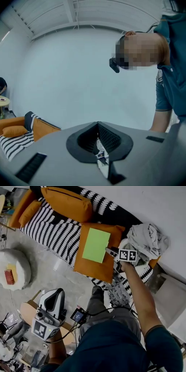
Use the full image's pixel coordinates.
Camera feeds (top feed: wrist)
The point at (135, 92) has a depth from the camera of 609 mm.
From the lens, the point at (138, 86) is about 609 mm away.
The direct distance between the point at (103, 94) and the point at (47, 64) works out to 1099 mm.
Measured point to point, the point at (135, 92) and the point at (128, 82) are 169 mm apart.
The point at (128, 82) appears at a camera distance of 624 mm.
